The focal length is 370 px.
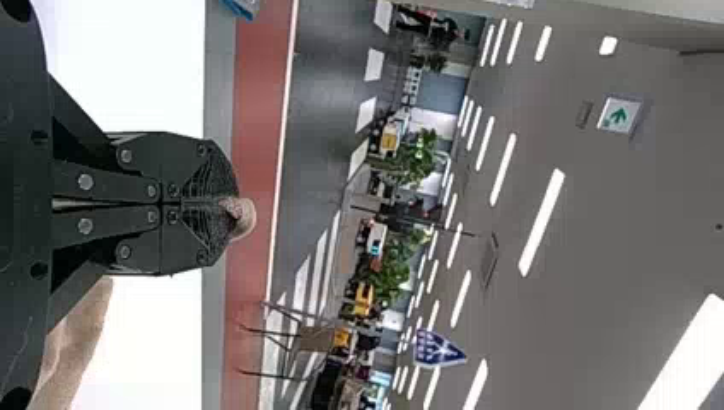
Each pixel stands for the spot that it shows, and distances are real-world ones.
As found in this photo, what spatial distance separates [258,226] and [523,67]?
19.134ft

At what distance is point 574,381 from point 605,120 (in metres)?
2.006

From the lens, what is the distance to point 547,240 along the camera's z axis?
3936mm

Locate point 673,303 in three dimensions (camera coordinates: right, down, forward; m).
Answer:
(1.727, 0.554, 2.030)

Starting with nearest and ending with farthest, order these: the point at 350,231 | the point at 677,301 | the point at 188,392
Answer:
the point at 188,392 < the point at 677,301 < the point at 350,231

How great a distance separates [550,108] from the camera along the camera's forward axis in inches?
186.95

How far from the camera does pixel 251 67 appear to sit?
241.0 cm

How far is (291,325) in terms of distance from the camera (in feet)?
16.048

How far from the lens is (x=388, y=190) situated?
9.787 meters

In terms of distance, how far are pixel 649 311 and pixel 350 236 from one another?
6987mm

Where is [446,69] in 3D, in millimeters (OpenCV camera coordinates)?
(2778, -4427, 12162)

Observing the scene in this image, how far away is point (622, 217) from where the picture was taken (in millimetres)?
2674

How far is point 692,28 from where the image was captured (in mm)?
1810

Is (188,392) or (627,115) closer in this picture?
(188,392)

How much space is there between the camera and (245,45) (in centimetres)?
226.0

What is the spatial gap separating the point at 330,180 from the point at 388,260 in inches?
279.43

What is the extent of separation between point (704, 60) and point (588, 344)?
79.71 inches

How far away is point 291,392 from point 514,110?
20.655ft

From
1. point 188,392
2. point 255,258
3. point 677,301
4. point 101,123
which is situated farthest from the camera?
point 255,258

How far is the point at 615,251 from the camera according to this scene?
2.662 meters

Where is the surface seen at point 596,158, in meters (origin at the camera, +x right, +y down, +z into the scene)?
(2.078, -0.402, 3.251)

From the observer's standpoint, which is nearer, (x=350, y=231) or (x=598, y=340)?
(x=598, y=340)

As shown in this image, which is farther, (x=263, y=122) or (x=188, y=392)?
(x=263, y=122)
